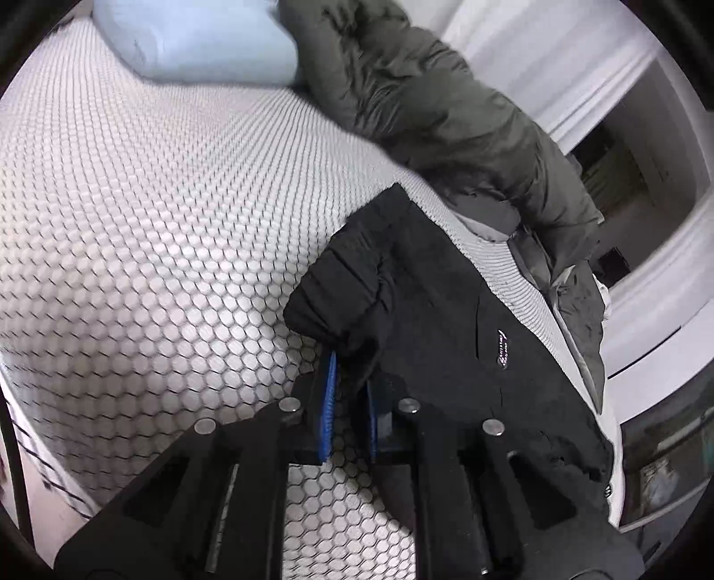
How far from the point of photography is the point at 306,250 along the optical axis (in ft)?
0.76

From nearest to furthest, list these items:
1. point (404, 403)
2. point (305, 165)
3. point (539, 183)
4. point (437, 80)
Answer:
point (404, 403) < point (305, 165) < point (437, 80) < point (539, 183)

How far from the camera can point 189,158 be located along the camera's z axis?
20.6 centimetres

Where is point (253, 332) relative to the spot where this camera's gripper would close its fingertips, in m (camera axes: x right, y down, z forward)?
(-0.059, -0.007, 0.031)

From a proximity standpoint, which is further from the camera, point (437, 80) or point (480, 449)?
point (437, 80)

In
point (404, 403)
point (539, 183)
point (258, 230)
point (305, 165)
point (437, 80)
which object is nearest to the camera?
point (404, 403)

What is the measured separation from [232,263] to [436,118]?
0.48 m

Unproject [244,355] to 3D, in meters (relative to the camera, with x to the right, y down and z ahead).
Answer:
(-0.061, 0.040, 0.149)

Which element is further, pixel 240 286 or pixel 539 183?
pixel 539 183

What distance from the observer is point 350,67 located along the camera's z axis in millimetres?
452

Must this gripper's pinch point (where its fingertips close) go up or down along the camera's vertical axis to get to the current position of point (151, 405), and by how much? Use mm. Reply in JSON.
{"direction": "down", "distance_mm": 24}

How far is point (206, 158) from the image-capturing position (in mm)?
219

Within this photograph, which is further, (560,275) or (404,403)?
(560,275)

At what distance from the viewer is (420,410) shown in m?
0.08

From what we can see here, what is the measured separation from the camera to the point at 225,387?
13.2 centimetres

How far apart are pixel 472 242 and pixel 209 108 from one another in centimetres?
53.2

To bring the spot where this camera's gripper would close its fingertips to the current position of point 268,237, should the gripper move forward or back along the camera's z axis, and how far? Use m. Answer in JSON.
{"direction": "forward", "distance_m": 0.082}

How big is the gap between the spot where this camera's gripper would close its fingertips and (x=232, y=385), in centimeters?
6.7

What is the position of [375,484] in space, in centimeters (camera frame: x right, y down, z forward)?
(1.7, 12.5, 14.1)

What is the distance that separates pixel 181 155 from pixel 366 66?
1.590ft

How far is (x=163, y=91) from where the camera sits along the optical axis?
23.3 centimetres

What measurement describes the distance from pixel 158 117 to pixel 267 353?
285 mm

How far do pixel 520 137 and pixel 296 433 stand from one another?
73.5 centimetres

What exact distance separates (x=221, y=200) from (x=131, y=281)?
10.6cm

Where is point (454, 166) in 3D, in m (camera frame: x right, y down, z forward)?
(0.224, -0.257, 0.511)

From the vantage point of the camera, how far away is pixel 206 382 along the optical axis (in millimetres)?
127

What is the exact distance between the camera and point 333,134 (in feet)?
1.42
